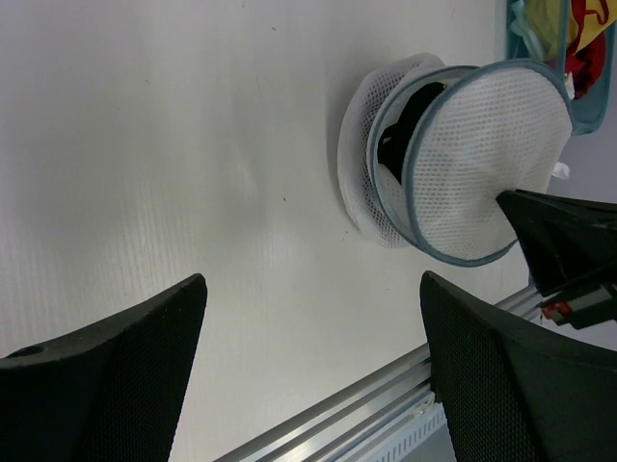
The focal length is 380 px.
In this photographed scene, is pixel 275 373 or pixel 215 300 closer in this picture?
pixel 215 300

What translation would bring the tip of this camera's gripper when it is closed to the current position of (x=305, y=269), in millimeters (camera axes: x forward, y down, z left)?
(200, 16, 7)

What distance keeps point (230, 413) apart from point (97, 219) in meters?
0.19

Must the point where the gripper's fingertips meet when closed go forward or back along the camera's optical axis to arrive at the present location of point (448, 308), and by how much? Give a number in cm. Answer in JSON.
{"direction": "back", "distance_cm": 3.3}

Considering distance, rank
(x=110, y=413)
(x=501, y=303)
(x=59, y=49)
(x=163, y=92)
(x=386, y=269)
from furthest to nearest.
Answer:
(x=501, y=303) > (x=386, y=269) > (x=163, y=92) > (x=59, y=49) > (x=110, y=413)

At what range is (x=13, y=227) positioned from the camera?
208 mm

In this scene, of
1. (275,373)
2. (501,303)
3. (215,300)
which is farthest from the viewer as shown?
(501,303)

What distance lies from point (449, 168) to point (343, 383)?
0.25 meters

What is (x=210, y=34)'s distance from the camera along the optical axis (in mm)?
269

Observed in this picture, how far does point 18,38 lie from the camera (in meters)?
0.20

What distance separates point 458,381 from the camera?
10.9cm

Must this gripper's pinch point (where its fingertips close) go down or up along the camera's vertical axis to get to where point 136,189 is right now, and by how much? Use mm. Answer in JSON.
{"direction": "up", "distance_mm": 47}

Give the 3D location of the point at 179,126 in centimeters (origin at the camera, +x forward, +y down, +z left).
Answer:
(26.1, -7.4, 9.3)

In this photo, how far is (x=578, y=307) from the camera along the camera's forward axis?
8.73 inches

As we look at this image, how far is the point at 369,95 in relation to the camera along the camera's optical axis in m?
0.36

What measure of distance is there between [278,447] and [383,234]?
0.750 ft

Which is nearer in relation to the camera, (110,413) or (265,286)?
(110,413)

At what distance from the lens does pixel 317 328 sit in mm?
367

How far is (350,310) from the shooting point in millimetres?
395

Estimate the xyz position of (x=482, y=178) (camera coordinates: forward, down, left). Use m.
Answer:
(0.279, -0.040, -0.125)

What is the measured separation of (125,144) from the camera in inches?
9.46

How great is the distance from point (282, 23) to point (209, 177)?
0.471ft

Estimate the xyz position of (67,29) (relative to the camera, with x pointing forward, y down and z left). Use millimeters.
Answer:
(214, -117, 142)

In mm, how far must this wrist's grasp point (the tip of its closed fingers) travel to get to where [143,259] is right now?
155

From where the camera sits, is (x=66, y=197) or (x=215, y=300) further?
(x=215, y=300)

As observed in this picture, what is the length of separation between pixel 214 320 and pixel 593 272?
25.6cm
